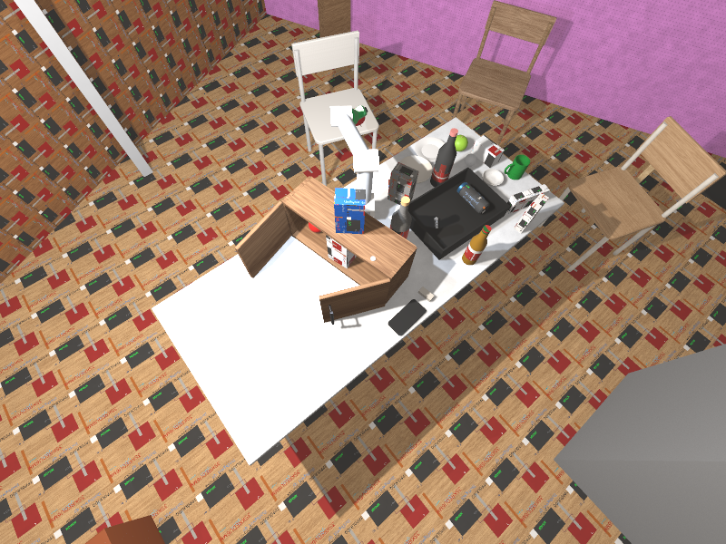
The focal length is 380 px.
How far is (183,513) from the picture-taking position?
1887mm

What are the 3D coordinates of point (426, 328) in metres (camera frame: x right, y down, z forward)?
(0.394, 0.354, 2.351)

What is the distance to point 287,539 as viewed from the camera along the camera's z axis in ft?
6.08

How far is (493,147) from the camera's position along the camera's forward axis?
5.671ft

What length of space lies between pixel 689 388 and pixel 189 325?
2.06 metres

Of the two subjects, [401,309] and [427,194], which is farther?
[427,194]

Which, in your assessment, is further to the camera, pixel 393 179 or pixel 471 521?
pixel 471 521

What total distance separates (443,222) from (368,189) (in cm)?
40.5

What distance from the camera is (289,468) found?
1.99m

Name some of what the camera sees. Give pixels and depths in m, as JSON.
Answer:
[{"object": "mug", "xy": [517, 167], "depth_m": 1.681}, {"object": "bottle", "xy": [476, 247], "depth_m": 1.419}, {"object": "box", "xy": [525, 198], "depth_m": 1.594}]

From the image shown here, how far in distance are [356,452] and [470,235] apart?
131.6 centimetres

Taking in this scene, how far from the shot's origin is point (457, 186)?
5.642ft

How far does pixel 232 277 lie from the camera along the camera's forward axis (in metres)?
1.49

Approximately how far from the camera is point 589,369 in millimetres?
2267

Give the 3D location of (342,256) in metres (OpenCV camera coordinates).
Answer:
(-0.078, -0.060, 1.432)

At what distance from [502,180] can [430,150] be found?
0.36 m

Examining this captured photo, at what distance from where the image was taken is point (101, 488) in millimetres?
1925

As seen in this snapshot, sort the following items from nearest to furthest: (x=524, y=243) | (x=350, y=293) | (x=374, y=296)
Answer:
1. (x=350, y=293)
2. (x=374, y=296)
3. (x=524, y=243)
